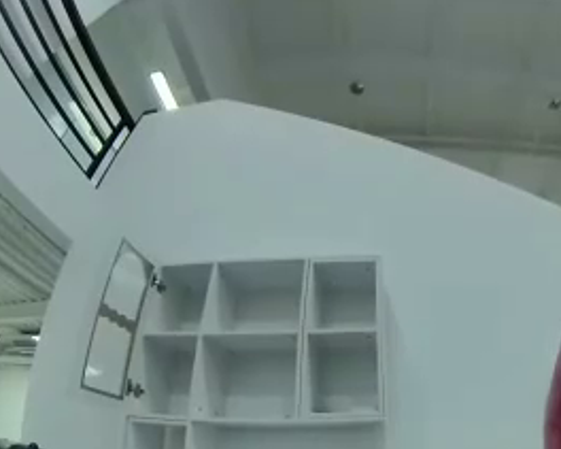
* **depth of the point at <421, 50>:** 393.0 centimeters
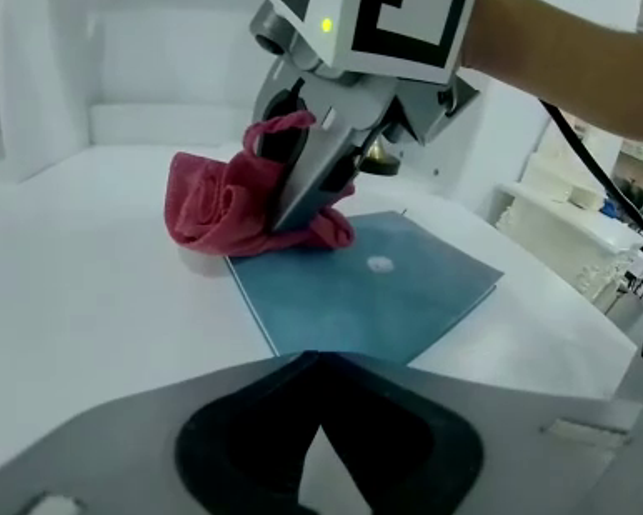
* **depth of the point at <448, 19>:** 6.1 centimeters
